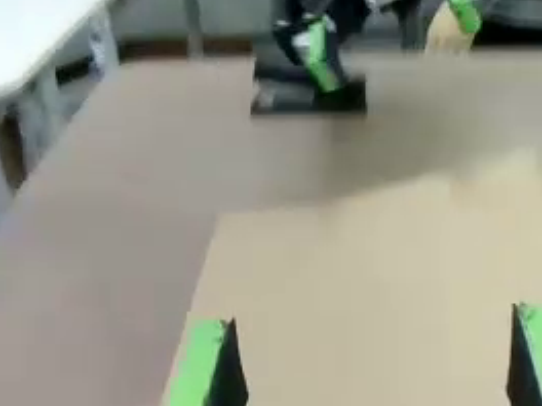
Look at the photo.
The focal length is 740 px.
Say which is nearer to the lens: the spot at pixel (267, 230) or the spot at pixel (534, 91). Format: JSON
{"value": "spot at pixel (267, 230)"}
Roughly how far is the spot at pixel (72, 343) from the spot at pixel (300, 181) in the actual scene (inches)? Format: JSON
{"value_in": 9.5}
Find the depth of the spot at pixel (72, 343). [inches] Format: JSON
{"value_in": 18.5}
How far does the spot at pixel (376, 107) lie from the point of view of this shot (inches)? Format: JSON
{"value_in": 28.6}
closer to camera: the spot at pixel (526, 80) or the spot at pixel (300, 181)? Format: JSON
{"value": "spot at pixel (300, 181)"}
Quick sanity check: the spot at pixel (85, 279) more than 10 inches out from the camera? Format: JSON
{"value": true}
